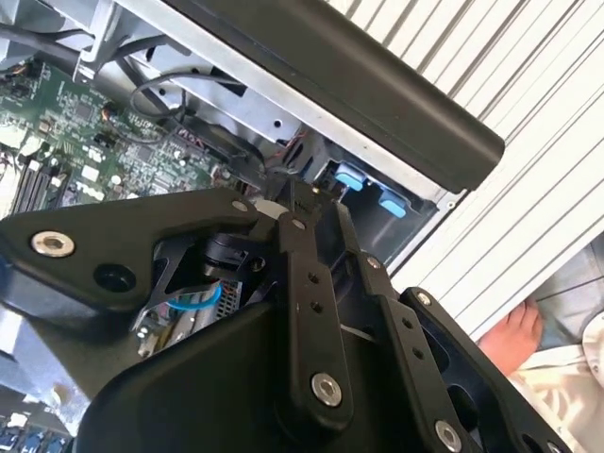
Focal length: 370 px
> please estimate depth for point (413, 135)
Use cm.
18.6 cm
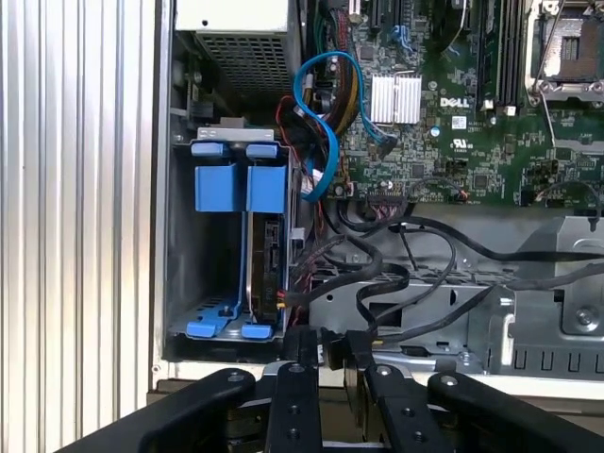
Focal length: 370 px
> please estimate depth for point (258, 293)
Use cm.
22.0 cm
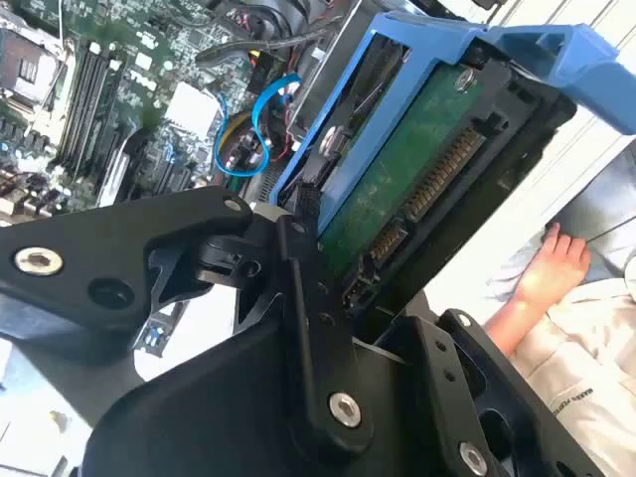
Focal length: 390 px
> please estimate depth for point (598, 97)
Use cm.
7.4 cm
